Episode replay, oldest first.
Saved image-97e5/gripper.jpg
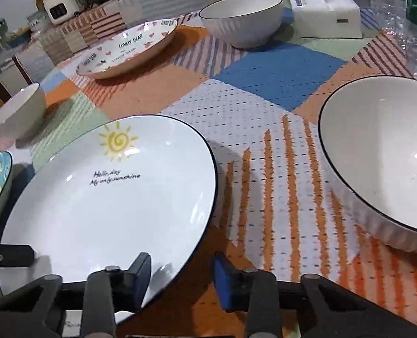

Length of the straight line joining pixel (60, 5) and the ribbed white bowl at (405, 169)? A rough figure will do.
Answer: 1796 mm
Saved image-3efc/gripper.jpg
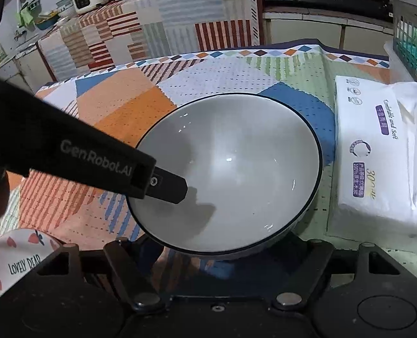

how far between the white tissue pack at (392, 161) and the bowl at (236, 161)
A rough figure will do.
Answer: 102 mm
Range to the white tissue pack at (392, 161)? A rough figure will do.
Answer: 114 mm
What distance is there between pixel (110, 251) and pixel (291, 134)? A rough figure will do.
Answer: 115 mm
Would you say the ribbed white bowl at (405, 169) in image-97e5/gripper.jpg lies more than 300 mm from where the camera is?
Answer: no
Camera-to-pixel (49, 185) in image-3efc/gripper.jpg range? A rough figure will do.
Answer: 241 mm
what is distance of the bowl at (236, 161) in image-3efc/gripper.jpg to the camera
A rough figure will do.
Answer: 159 mm
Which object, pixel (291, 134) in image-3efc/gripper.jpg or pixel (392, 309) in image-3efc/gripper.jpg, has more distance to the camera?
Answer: pixel (291, 134) in image-3efc/gripper.jpg
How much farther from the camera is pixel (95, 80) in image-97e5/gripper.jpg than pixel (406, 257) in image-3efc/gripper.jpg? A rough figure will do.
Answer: 334 mm
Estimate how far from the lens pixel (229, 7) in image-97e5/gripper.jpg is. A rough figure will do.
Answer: 378 mm
